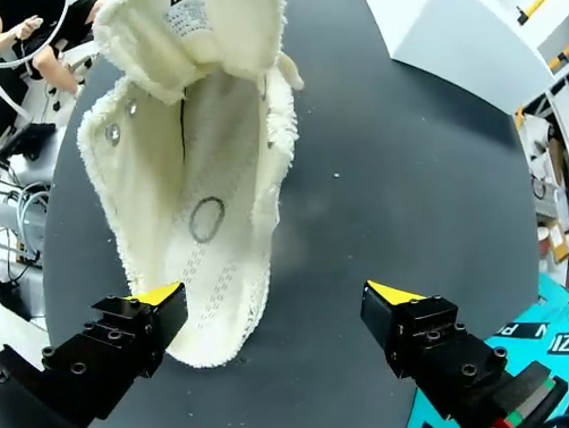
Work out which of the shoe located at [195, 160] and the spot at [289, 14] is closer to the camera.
the shoe located at [195, 160]
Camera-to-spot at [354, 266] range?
~7.1 inches
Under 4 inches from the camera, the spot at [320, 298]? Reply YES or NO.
NO
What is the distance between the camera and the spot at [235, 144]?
~6.9 inches
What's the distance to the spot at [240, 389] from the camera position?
~5.9 inches
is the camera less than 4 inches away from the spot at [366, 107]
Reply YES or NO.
NO
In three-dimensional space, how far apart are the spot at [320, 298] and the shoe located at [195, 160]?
~5.5 inches
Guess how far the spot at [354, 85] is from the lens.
~8.4 inches
